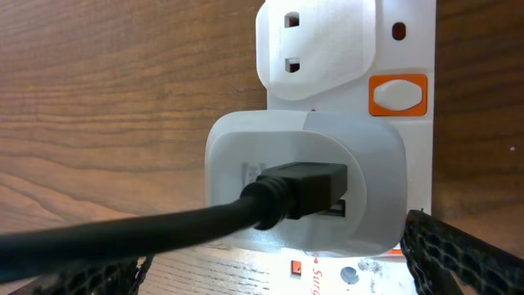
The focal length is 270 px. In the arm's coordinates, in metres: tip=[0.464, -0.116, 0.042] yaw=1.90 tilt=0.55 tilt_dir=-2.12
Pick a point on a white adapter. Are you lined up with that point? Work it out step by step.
White adapter: pixel (346, 49)
Where the gripper would land: (258, 243)
Error right in the image ≈ 0.028 m
Error up in the image ≈ 0.071 m
Image right, in the arm's axes = (cos(yaw), sin(yaw)) = (cos(1.90), sin(1.90)) = (-0.323, 0.946)
Image up, in the arm's axes = (-sin(yaw), cos(yaw)) = (-0.946, -0.323)
Move = error right × image right + error up × image up = 0.028 × (-0.323, 0.946) + 0.071 × (-0.946, -0.323) = (-0.076, 0.004) m
Target = tip + move = (0.464, -0.116) + (-0.076, 0.004) = (0.388, -0.112) m
Length of the move = √((-0.076)² + 0.004²) = 0.076 m
Lined up (within 0.02 m)? 0.076 ≥ 0.02, so no
